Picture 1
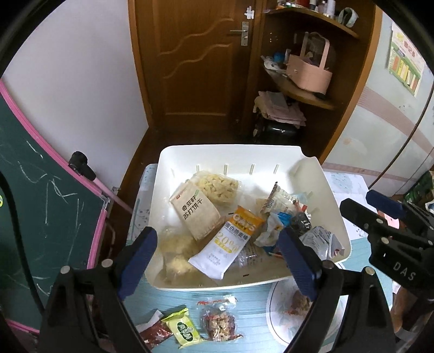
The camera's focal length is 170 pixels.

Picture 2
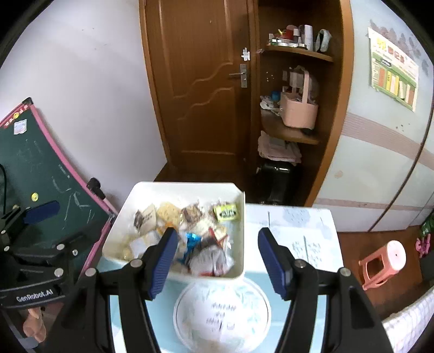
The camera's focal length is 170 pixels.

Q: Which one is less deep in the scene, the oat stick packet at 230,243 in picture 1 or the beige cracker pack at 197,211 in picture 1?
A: the oat stick packet
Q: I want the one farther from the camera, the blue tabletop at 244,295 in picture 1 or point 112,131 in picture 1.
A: point 112,131 in picture 1
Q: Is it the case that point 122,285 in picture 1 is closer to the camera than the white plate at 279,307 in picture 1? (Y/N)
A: Y
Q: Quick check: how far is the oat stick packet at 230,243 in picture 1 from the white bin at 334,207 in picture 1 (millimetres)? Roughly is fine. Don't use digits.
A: one hundred ninety-eight millimetres
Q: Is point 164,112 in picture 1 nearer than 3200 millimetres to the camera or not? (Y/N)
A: Y
